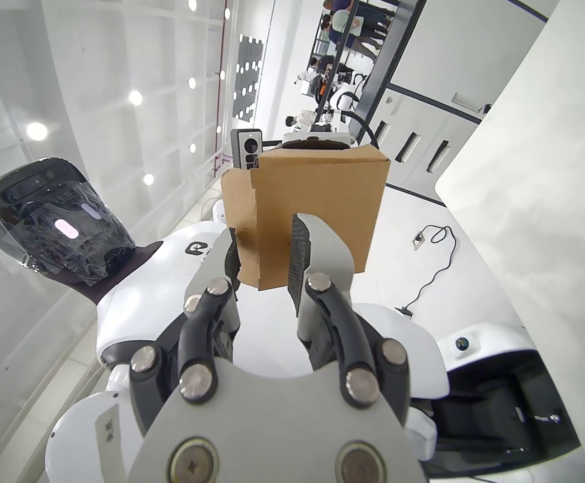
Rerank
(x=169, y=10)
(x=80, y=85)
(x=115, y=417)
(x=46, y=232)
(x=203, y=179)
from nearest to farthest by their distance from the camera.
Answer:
(x=115, y=417) < (x=46, y=232) < (x=80, y=85) < (x=169, y=10) < (x=203, y=179)

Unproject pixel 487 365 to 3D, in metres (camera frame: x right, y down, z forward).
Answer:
(0.676, 0.441, 0.663)

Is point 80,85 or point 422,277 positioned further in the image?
point 80,85

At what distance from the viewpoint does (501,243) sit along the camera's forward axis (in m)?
0.407

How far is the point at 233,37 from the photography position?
225.23 inches

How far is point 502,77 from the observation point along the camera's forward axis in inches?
27.46

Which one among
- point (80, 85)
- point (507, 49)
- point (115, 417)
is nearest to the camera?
point (115, 417)

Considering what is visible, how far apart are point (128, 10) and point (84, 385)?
6327 millimetres

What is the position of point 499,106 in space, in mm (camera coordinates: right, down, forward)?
(539, -311, 497)

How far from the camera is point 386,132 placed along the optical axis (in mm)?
925

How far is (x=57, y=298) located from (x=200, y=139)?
4646 mm

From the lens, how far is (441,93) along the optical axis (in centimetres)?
78.1

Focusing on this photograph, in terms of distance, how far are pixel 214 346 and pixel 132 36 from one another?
5.396m

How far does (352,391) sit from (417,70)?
105.3cm

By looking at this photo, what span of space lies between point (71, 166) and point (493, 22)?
1247 mm

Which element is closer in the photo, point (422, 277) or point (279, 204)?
point (279, 204)

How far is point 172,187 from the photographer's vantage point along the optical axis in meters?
5.370

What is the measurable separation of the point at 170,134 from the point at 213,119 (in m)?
1.828

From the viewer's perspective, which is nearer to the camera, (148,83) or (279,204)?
(279,204)

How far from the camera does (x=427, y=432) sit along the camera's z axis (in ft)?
1.295

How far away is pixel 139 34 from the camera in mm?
3571

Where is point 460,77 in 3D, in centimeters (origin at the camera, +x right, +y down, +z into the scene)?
(64.1, -55.8, 73.4)

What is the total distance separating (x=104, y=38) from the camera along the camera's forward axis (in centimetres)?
308.2
